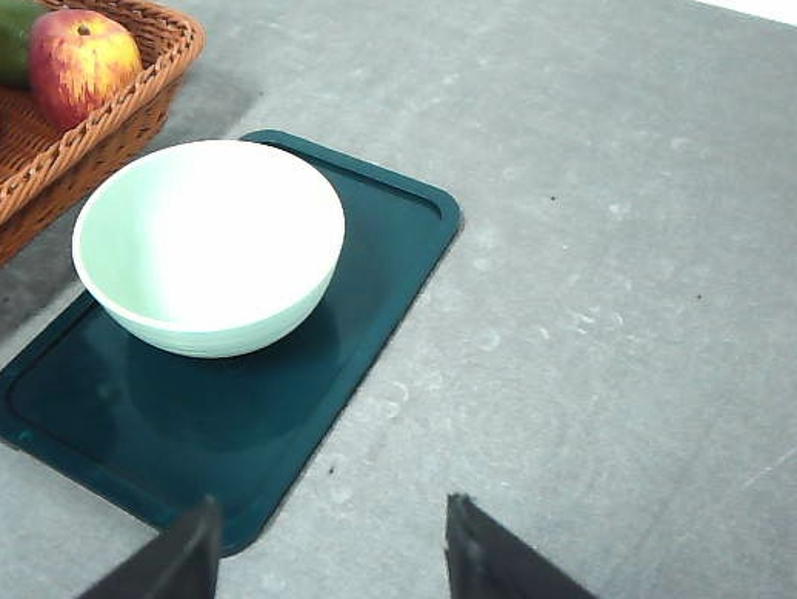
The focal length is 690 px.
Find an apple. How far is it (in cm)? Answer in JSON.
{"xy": [82, 54], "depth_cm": 41.5}
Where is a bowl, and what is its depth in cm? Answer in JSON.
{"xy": [210, 240], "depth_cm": 39.6}
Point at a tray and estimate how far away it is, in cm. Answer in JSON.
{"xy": [157, 428], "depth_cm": 35.0}
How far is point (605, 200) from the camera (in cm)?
44.9
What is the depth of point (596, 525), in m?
0.323
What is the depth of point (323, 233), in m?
0.355
